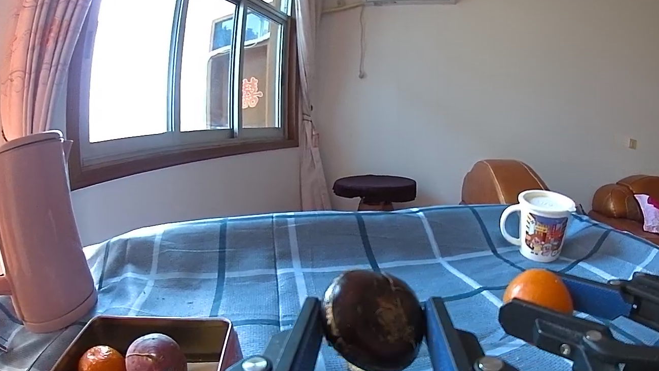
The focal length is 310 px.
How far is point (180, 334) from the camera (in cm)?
21.3
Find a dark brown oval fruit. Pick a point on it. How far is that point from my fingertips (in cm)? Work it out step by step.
Where the fingertips would meet: at (372, 308), depth ≈ 13.1 cm
Dark brown oval fruit: at (374, 315), depth ≈ 10.6 cm
Ahead = object depth − fingertip depth = 10.6 − 13.1 = -2.5 cm
Right of the fingertips ≈ 0.1 cm
Down from the fingertips ≈ -0.4 cm
Total distance = √(ahead² + right² + down²) = √((-2.5)² + 0.1² + (-0.4)²) = 2.5 cm
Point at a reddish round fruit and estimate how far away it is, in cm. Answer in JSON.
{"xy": [154, 355], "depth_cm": 16.4}
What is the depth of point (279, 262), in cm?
40.5
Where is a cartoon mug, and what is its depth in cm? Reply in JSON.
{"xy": [543, 210], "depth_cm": 41.7}
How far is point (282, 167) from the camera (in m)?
2.21
